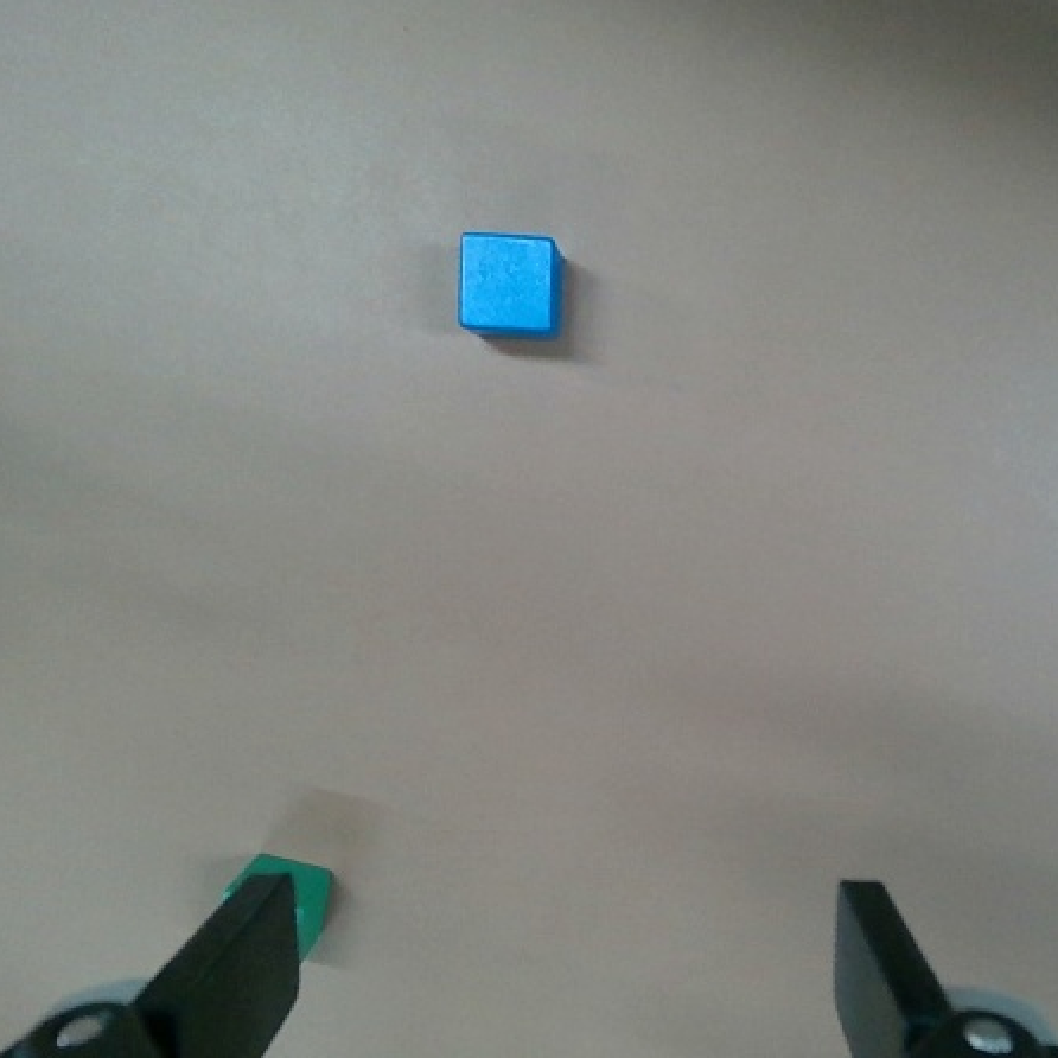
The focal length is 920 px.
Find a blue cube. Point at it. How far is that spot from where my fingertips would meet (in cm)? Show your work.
Where the fingertips would meet: at (576, 902), depth ≈ 16.4 cm
Blue cube: at (513, 273), depth ≈ 47.8 cm
Forward = object depth - fingertip depth = 47.8 - 16.4 = 31.4 cm
Right of the fingertips ≈ -5.4 cm
Down from the fingertips ≈ -21.3 cm
Total distance = √(forward² + right² + down²) = √(31.4² + (-5.4)² + (-21.3)²) = 38.3 cm
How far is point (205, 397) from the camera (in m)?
0.542
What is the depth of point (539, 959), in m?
0.597
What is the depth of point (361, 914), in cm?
59.5
